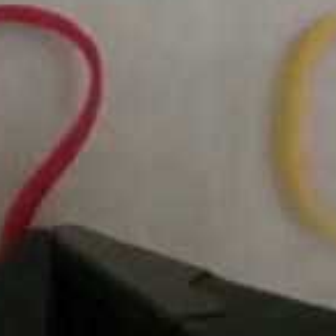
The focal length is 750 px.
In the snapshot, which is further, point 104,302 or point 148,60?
point 148,60

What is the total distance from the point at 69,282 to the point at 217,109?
3.6cm

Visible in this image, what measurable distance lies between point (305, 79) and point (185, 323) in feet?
0.194

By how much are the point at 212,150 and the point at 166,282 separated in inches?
1.38

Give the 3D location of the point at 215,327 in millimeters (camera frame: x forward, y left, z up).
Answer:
(66, -4, -13)

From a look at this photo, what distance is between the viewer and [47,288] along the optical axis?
85 millimetres

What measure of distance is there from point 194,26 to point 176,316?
0.167 ft

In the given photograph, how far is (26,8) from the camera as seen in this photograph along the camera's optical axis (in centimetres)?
9.6

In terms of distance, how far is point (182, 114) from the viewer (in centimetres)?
10.8

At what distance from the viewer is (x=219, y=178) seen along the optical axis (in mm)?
112

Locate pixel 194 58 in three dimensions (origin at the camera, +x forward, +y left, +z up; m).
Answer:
(0.108, -0.003, 0.015)

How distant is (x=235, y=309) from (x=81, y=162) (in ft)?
0.125

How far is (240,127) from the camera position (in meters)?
0.112

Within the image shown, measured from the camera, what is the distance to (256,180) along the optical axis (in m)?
0.115

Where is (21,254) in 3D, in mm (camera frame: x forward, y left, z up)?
(95, 19, -11)

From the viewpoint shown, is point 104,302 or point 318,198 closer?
point 104,302

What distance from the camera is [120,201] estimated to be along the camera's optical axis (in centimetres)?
10.6

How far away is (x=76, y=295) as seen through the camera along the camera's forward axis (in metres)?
0.086

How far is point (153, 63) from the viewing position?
10.5 centimetres

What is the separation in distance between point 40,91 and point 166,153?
0.020 m
